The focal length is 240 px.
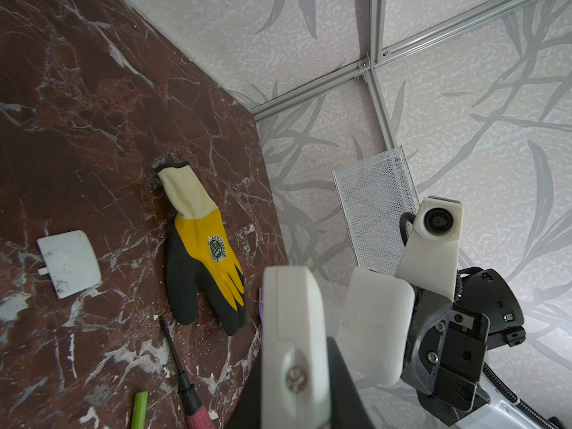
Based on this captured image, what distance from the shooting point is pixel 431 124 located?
633mm

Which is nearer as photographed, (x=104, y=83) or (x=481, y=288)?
(x=481, y=288)

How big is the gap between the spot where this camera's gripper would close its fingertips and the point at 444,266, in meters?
0.163

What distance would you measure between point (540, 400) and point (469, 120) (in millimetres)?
675

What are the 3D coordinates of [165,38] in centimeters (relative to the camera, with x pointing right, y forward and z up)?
(-20.8, 43.4, 28.6)

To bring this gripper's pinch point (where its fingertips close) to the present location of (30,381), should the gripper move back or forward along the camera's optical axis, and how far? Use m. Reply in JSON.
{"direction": "forward", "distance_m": 0.090}

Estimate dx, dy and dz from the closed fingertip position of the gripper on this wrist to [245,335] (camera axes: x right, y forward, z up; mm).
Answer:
(-75, 330, -146)

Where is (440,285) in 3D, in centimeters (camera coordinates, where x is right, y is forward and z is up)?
(13.3, 19.8, -5.7)

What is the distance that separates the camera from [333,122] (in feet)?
2.387

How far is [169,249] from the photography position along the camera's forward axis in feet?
1.023

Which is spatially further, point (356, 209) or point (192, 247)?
point (356, 209)

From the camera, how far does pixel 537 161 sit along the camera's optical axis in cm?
55.4

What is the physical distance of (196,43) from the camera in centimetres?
51.0

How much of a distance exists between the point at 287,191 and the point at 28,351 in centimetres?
63.5

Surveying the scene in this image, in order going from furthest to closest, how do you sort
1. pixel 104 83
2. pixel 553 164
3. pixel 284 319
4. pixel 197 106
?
pixel 553 164 > pixel 197 106 > pixel 104 83 > pixel 284 319

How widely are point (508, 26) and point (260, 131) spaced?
717 millimetres

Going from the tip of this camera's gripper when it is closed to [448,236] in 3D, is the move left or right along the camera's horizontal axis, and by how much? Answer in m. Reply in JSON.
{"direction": "right", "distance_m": 0.126}

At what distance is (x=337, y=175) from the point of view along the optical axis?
62.5 centimetres

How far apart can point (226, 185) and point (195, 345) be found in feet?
0.905

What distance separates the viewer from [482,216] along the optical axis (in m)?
0.591

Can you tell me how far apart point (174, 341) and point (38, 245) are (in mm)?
162

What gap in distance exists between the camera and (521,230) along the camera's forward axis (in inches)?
22.15

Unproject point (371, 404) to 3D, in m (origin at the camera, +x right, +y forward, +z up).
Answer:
(0.248, 0.674, -0.508)

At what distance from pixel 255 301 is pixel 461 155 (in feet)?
2.048

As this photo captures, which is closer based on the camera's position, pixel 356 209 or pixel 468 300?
pixel 468 300

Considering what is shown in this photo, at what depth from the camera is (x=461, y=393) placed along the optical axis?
16.7cm

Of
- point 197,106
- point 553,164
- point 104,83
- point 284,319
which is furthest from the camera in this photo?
point 553,164
